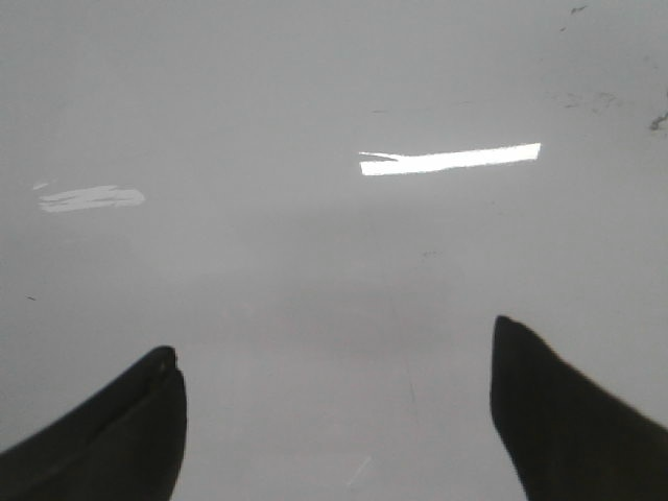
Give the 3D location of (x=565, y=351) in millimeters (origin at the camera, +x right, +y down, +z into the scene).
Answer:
(158, 76, 349)

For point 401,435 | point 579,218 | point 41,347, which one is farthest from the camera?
point 41,347

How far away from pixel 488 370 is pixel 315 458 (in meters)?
0.142

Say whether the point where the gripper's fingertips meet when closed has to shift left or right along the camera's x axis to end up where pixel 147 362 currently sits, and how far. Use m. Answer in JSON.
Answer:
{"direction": "left", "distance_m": 0.040}

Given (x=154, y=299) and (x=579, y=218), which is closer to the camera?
(x=579, y=218)

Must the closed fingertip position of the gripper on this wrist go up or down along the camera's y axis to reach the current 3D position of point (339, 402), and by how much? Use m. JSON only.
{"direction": "down", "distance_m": 0.086}

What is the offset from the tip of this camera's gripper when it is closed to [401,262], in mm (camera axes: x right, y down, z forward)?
(46, -15, 237)

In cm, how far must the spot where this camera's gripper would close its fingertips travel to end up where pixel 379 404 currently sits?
26.8

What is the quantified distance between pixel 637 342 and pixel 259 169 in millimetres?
279

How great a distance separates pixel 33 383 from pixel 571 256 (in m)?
0.413

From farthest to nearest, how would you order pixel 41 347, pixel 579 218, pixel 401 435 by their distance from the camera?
pixel 41 347
pixel 401 435
pixel 579 218

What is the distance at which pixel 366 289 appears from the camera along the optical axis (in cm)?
35.9

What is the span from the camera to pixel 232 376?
0.381 metres

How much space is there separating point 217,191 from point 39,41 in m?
0.165

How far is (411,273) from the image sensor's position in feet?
1.159

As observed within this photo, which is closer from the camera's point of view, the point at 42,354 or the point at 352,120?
the point at 352,120

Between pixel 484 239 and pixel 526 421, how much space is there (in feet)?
0.844

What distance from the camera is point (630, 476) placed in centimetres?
6.6

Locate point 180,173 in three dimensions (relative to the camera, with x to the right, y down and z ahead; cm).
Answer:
(-10.8, -4.6, 36.8)

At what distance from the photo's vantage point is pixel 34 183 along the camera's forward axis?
0.387 meters

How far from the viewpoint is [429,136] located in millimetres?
342

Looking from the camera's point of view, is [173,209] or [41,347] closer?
[173,209]

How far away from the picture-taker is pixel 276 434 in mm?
383

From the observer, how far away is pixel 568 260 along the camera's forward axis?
0.341 m

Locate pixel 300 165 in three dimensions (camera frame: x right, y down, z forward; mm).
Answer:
(-21, -51, 355)

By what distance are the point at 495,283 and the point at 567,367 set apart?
0.262 meters

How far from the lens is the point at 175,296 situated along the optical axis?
0.381m
